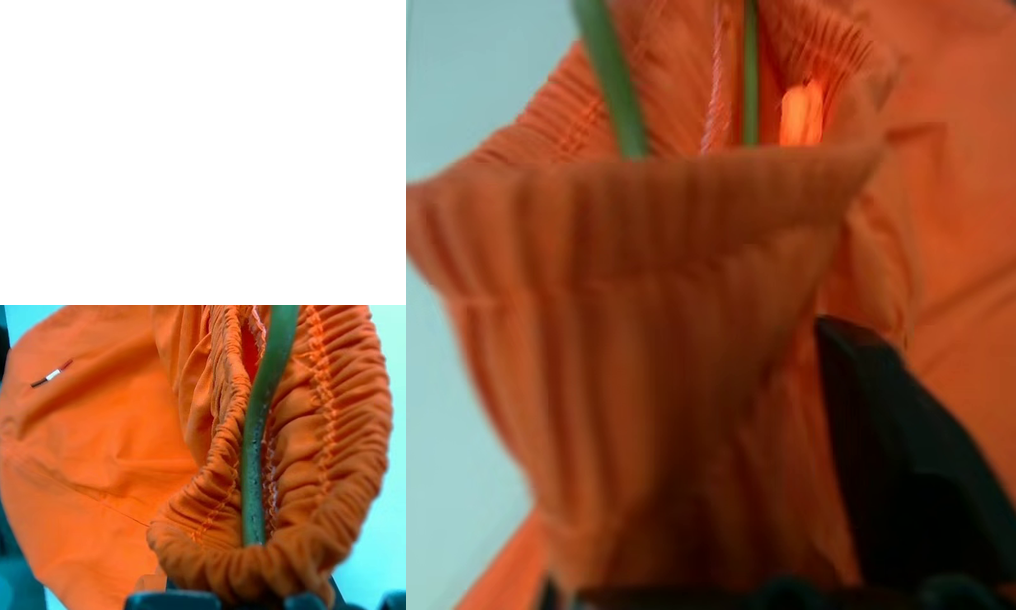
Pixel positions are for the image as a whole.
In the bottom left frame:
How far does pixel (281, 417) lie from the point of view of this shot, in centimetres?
about 8.8 centimetres
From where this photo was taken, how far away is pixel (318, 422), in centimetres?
about 8.1 centimetres
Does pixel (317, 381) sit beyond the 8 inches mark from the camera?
nope
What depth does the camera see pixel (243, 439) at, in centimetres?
about 9.5 centimetres
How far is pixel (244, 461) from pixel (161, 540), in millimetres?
about 36 millimetres
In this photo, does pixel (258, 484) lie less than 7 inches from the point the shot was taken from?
yep
